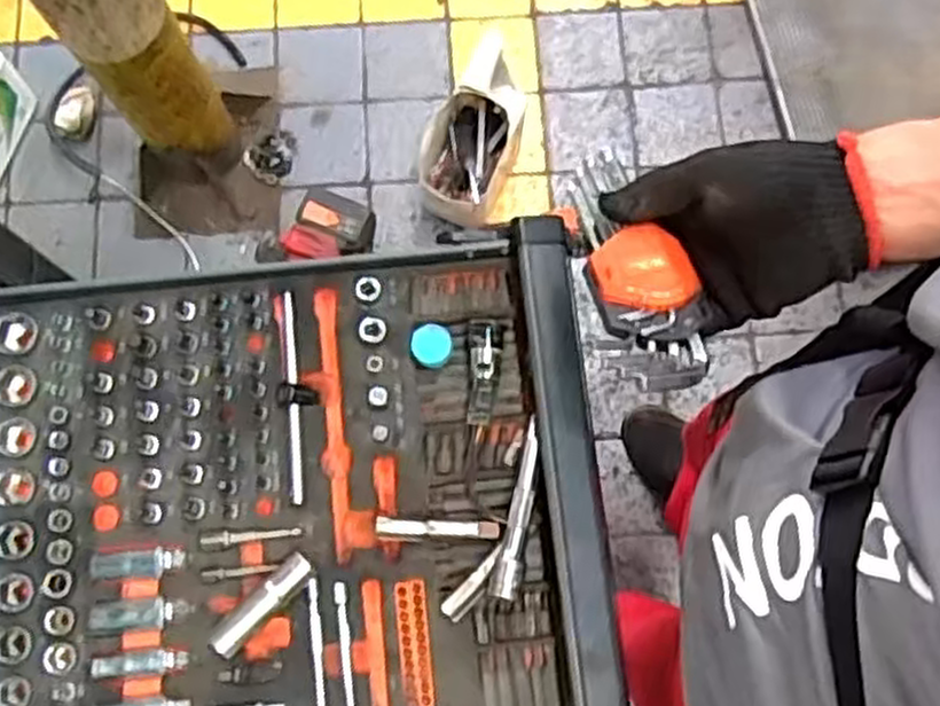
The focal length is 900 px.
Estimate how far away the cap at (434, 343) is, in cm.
64.1
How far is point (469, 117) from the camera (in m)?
1.350
